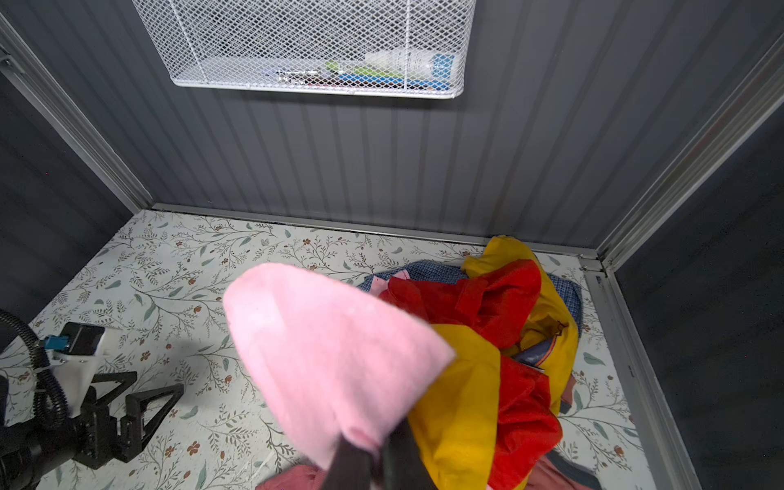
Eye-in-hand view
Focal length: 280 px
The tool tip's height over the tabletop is 389 millimeters.
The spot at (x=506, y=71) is 324 millimeters above the tabletop.
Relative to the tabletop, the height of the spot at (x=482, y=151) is 197 millimeters.
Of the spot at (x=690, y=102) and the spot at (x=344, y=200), the spot at (x=690, y=102) is higher.
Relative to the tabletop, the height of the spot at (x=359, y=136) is 212 millimeters.
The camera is 493 millimeters above the tabletop.
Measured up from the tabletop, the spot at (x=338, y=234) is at 0 millimeters.
